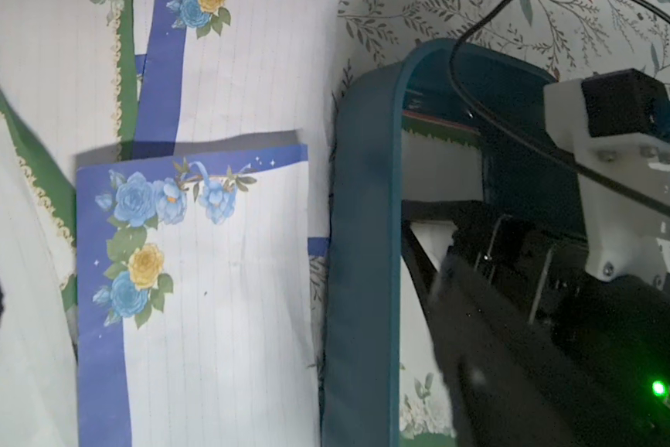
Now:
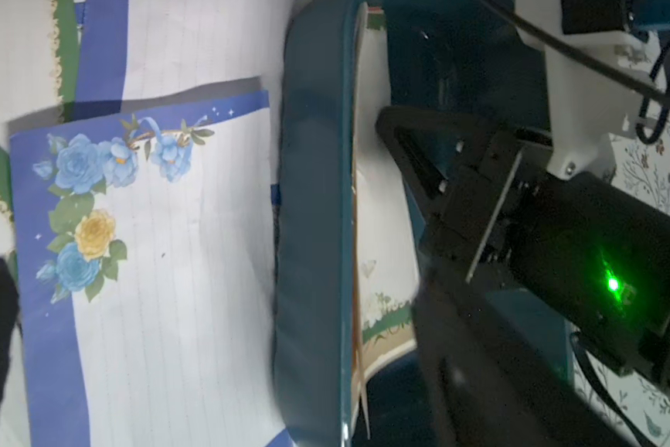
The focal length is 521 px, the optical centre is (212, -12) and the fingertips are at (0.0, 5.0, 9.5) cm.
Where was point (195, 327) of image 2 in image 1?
[233, 367]
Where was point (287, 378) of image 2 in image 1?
[336, 441]
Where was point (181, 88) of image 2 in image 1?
[226, 135]
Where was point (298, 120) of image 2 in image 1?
[351, 184]
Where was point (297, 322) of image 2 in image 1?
[346, 385]
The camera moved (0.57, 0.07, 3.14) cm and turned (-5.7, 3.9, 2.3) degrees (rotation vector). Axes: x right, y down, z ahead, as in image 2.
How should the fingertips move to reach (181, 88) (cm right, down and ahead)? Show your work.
In image 1: (226, 135)
Lens distortion: small
Corrected for the turn = (226, 135) rotated by (5.7, -3.9, -2.3) degrees = (195, 80)
Disparity in x = 195 - 181 = 14 px
Pixels from centre = 195 - 212 = -17 px
Depth = (focal length * move right - pixels from centre * move ahead) / disparity = (521 * 0.57 - (-17) * 3.14) / 14 = (296.97 - (-53.38)) / 14 = 350.35 / 14 = 25.0 cm
Right of the camera: about -1.5 cm
Down from the camera: about 4.5 cm
From the fingertips = (right, down, depth) - fingertips = (-1.5, 4.5, 25.0) - (0.0, 5.0, 9.5) = (-1.5, -0.5, 15.5) cm
Would closing now pinch that exact spot? no
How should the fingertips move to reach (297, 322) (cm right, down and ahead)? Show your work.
In image 1: (346, 385)
Lens distortion: small, but non-square pixels can throw off triangulation
Depth by eye: about 23.7 cm
Right of the camera: about 3.9 cm
Down from the camera: about 14.3 cm
From the fingertips = (right, down, depth) - fingertips = (3.9, 14.3, 23.7) - (0.0, 5.0, 9.5) = (3.9, 9.3, 14.2) cm
Would closing now pinch that exact spot? no
